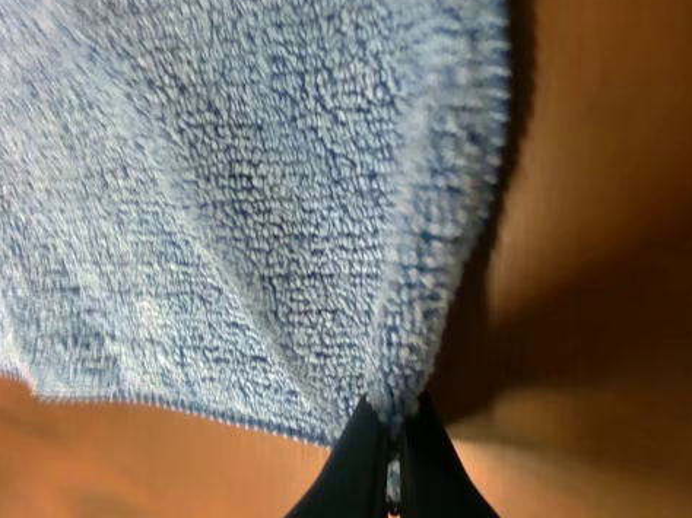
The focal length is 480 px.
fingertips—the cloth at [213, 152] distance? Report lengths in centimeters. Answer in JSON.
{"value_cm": 6.6}
